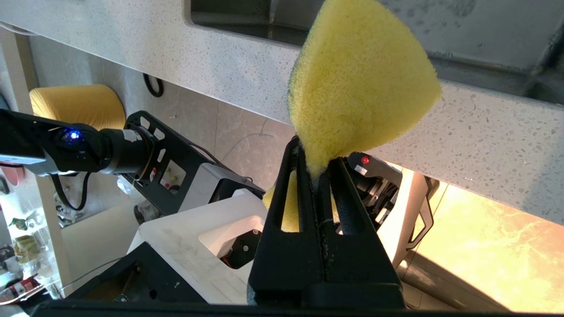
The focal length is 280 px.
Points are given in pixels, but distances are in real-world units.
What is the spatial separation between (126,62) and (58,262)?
1222 millimetres

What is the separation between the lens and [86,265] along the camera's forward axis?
1572mm

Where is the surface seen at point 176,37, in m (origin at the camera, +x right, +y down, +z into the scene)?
(-0.171, -0.197, 0.454)

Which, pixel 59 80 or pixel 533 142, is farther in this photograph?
pixel 59 80

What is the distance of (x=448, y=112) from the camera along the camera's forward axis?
284 mm

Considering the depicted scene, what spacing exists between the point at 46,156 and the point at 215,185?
253mm

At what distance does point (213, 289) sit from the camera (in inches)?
10.01

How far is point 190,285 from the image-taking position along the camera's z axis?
24.6cm

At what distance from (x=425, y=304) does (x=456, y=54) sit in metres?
1.153

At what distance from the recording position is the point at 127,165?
0.539 meters

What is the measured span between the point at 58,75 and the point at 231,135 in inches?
82.00

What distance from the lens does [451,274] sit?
120.3 cm

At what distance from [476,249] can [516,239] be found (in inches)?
5.50

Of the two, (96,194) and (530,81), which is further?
(96,194)

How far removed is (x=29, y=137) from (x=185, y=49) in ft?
0.844

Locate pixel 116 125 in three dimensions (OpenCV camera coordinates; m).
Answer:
(-1.255, -0.265, 2.137)

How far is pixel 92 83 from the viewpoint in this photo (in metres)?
2.303

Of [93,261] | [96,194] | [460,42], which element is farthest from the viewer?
[96,194]

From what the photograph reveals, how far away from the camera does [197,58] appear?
44.2 cm

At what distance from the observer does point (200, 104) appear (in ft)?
5.689

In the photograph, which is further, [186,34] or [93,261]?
[93,261]

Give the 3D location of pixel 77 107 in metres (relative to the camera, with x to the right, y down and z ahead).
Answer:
(-1.390, -0.356, 1.905)

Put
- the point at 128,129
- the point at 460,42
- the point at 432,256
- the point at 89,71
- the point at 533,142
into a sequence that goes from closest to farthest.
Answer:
the point at 533,142 → the point at 460,42 → the point at 128,129 → the point at 432,256 → the point at 89,71
